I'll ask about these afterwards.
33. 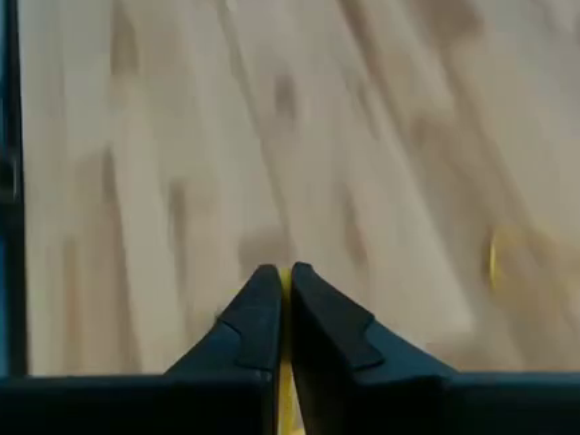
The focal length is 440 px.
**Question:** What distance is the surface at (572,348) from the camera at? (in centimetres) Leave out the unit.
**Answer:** 25.5

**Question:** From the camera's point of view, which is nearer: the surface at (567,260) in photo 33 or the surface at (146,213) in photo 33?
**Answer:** surface at (567,260) in photo 33

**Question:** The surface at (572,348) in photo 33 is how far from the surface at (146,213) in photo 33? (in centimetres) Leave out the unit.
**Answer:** 29.1

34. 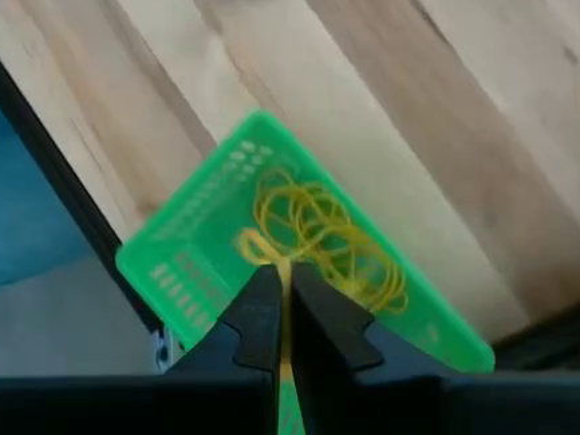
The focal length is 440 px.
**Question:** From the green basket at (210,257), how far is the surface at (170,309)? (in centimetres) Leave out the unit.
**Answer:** 5.0

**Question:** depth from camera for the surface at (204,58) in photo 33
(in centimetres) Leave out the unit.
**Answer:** 37.2

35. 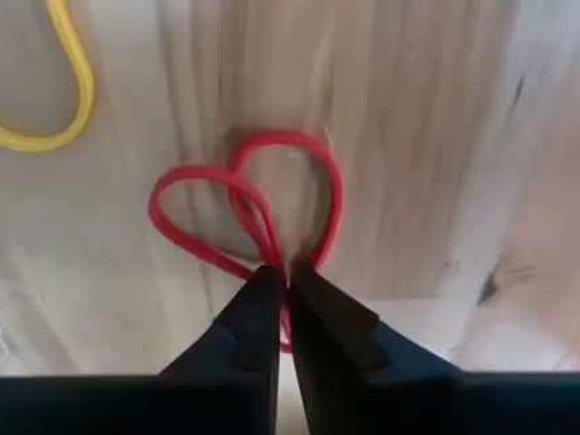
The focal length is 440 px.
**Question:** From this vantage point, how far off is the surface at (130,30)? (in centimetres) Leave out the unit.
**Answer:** 7.6

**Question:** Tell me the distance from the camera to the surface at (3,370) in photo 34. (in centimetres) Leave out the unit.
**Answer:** 144.5

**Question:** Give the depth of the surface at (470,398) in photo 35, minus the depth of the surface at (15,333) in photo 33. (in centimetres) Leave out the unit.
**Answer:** -29.3

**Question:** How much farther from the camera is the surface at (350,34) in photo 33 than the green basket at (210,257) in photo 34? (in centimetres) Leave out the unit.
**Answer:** 7.8

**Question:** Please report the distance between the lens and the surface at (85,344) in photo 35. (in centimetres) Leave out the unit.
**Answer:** 13.1

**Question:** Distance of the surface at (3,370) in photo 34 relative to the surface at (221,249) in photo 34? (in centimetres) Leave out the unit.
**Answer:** 161.2

